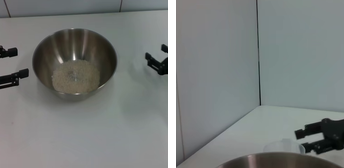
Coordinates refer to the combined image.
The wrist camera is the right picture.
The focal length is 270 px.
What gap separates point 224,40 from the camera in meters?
0.737

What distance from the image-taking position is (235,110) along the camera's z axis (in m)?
0.820

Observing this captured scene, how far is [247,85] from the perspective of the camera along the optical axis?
88.3cm

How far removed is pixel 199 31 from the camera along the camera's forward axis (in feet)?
2.086

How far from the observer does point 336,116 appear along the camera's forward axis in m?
0.836

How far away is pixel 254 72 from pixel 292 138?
0.308 meters

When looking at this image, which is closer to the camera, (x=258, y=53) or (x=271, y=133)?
(x=271, y=133)

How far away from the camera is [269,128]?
0.765 metres

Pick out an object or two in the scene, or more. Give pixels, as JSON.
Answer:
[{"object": "clear grain cup", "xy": [284, 146]}]

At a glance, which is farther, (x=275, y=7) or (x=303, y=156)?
(x=275, y=7)

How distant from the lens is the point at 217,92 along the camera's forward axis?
724 mm

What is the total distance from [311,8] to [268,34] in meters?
0.160

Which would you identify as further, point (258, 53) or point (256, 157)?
point (258, 53)

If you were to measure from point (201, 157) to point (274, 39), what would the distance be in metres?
0.466

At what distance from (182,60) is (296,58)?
42.2cm

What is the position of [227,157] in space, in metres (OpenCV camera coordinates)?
(-0.072, 0.162, 0.613)

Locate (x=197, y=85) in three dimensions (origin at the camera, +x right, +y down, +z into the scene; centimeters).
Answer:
(-14.7, 0.4, 64.2)

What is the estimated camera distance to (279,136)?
711 mm
